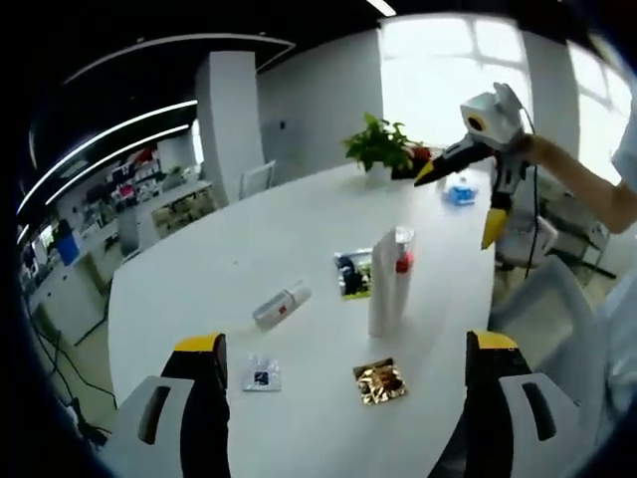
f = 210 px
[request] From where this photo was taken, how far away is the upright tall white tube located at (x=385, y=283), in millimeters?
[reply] 229
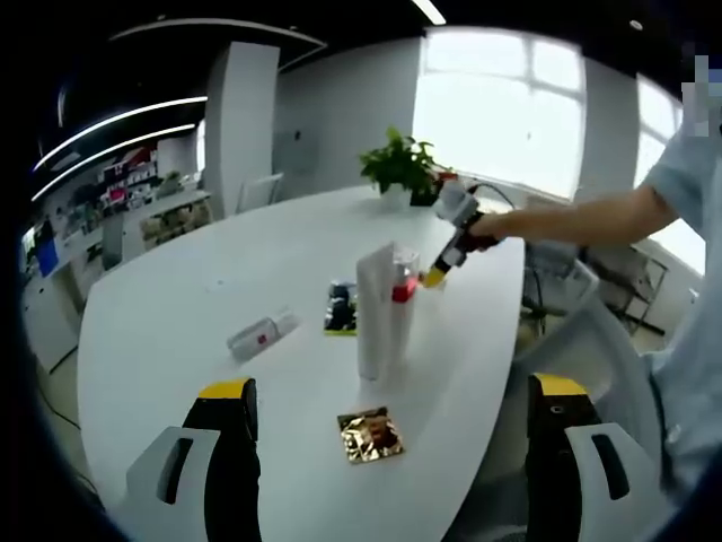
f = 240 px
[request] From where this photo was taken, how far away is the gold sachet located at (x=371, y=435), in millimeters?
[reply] 226
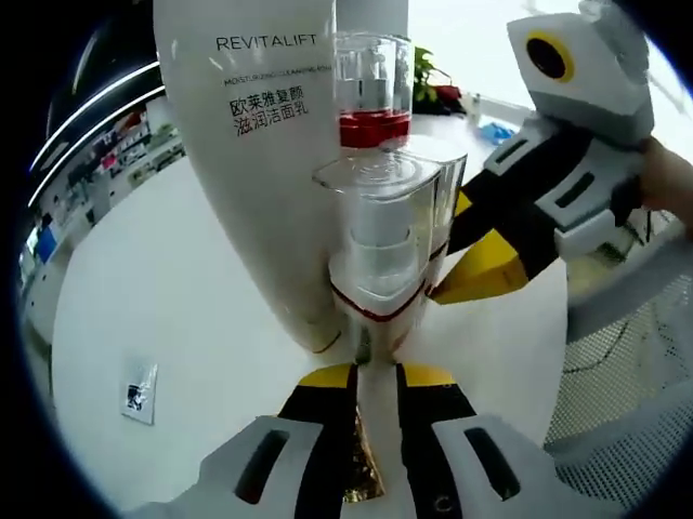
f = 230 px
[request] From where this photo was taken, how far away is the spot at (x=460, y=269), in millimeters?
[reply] 99
